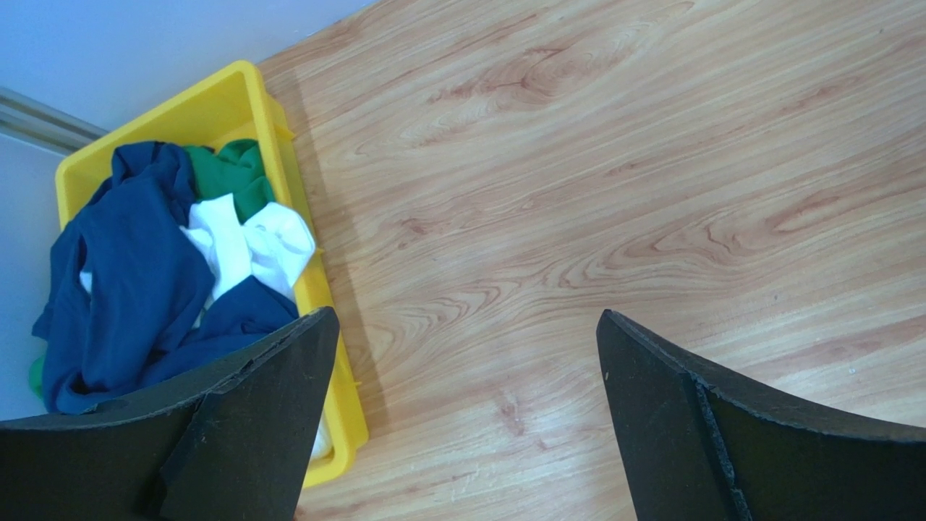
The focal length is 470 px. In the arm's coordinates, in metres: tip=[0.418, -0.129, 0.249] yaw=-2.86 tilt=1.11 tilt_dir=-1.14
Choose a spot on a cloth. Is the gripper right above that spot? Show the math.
Cloth: pixel (229, 171)
Spot straight below the gripper: (555, 350)
Offset right in the image: about -0.252 m
Offset up in the image: about 0.144 m
Image right, in the arm's axes = (cos(yaw), sin(yaw)) = (cos(-2.86), sin(-2.86)) = (-0.961, -0.278)
Image up, in the arm's axes = (-sin(yaw), cos(yaw)) = (0.278, -0.961)
Move = offset right * image right + offset up * image up = -0.252 * (-0.961, -0.278) + 0.144 * (0.278, -0.961) = (0.282, -0.068) m
Goal = tip + move = (0.418, -0.129) + (0.282, -0.068) = (0.700, -0.197) m
Length of the move = sqrt(0.282^2 + (-0.068)^2) = 0.290 m
Lined up (within 0.02 m)? 0.290 >= 0.02, so no
